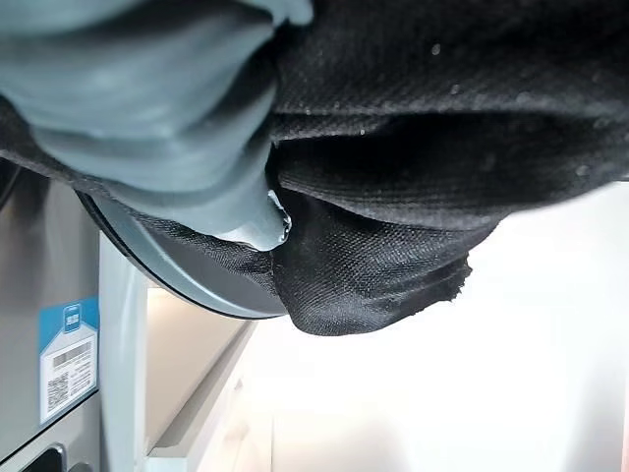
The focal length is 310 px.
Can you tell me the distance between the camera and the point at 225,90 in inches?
2.52

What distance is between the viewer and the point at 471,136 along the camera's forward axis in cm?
6.8

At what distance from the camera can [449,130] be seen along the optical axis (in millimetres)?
70

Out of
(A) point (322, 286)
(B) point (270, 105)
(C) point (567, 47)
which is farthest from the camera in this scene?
(A) point (322, 286)

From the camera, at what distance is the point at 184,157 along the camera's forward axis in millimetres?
71

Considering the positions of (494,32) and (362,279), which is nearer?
(494,32)

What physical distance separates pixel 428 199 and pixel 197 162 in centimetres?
5.5

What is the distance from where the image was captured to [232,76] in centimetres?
6.3

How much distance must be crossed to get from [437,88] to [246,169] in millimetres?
48

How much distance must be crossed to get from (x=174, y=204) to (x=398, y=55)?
62mm

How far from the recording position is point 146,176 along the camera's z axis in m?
0.07

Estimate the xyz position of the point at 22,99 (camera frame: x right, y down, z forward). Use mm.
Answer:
(-54, -30, 60)

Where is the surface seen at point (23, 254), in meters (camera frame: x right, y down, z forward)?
(-0.154, 0.002, 0.172)

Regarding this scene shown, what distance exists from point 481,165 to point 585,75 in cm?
2.1

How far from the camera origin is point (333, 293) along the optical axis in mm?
105

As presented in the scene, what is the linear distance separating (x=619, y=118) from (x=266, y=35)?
0.07 meters

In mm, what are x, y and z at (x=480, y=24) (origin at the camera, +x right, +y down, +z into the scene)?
(30, -38, 51)

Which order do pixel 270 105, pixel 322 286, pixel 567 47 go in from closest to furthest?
pixel 567 47 → pixel 270 105 → pixel 322 286

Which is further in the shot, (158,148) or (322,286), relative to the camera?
(322,286)

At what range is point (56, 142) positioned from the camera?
0.07m

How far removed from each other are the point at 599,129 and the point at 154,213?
3.98 inches

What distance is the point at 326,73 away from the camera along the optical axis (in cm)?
6.3

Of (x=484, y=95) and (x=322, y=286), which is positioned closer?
(x=484, y=95)
